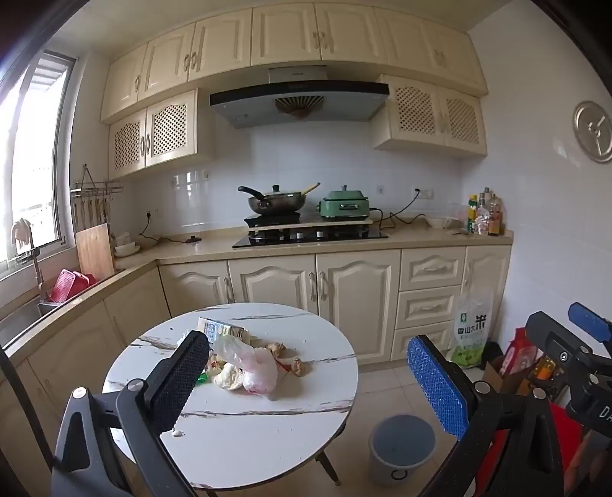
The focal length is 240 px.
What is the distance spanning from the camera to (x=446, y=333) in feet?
4.422

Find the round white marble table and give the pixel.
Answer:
(268, 432)

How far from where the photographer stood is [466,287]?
127.4 cm

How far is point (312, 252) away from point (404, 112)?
101.8cm

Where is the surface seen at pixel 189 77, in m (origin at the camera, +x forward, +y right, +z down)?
(1.029, -0.733, -1.088)

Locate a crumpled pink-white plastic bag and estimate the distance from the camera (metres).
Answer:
[256, 367], 0.364 metres

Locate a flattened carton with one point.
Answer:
(222, 330)

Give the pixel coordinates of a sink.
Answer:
(23, 317)

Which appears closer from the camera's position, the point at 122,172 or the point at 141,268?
the point at 141,268

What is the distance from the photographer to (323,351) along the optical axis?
0.478 metres

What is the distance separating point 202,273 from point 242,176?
0.782 m

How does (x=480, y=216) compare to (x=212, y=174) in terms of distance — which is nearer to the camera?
(x=480, y=216)

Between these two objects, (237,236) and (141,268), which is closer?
(141,268)

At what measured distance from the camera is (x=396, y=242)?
118.7 cm

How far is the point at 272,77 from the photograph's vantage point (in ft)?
3.658

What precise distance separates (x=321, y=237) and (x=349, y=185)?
599 mm

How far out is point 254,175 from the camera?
1.622 metres

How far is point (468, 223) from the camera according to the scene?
53.59 inches

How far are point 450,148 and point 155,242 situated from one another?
86.01 inches

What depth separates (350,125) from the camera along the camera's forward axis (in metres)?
1.522

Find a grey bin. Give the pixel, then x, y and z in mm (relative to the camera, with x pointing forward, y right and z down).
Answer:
(402,445), at (731, 383, 785)

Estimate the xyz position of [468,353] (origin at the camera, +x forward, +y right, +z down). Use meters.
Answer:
(1.284, 1.059, 0.645)

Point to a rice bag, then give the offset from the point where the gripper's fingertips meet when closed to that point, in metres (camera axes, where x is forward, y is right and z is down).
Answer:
(472, 331), offset (1.130, 1.049, 0.441)
